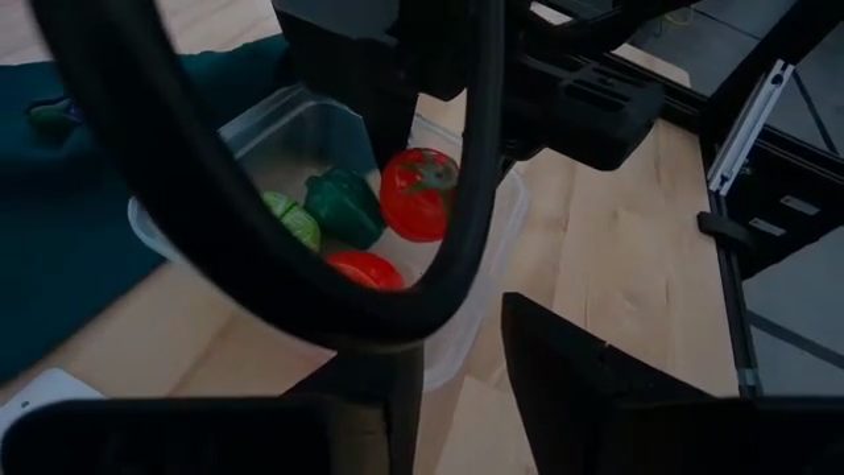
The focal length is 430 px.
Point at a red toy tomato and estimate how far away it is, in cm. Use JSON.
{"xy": [420, 172], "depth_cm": 23.5}
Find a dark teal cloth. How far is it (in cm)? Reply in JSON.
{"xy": [77, 259], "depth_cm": 23.4}
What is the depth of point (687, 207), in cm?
43.4
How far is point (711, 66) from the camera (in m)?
2.73
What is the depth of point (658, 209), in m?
0.42
